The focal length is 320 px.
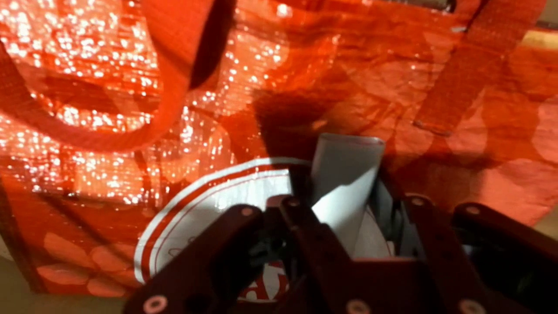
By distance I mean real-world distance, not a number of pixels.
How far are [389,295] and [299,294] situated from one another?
0.023m

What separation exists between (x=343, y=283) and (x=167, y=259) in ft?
0.417

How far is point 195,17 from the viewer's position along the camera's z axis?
108 millimetres

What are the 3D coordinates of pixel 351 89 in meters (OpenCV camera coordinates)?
(0.029, -0.028, 0.133)

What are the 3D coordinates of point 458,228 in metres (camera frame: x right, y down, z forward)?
(0.066, 0.026, 0.119)

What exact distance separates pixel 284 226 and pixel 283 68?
6.3 cm

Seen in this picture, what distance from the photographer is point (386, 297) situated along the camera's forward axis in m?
0.082

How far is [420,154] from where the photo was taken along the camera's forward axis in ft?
0.498

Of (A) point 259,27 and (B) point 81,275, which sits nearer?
(A) point 259,27

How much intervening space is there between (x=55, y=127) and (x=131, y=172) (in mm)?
35

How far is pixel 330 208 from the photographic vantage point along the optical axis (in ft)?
0.485

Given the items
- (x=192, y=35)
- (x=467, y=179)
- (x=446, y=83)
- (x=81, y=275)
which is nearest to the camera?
(x=192, y=35)

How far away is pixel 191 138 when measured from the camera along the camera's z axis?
143mm

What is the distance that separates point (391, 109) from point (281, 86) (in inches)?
1.93

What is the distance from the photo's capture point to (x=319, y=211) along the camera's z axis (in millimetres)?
147

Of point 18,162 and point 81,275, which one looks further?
point 81,275

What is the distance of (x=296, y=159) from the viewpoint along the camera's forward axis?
15.1cm

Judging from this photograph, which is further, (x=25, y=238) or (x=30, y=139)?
(x=25, y=238)

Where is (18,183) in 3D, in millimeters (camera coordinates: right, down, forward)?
(-122, 12, 149)

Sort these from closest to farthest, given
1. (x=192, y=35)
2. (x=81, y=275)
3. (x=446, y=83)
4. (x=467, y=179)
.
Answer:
(x=192, y=35) → (x=446, y=83) → (x=467, y=179) → (x=81, y=275)

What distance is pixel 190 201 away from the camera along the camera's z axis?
159 millimetres

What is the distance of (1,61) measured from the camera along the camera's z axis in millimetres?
120

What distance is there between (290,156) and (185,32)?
0.069m
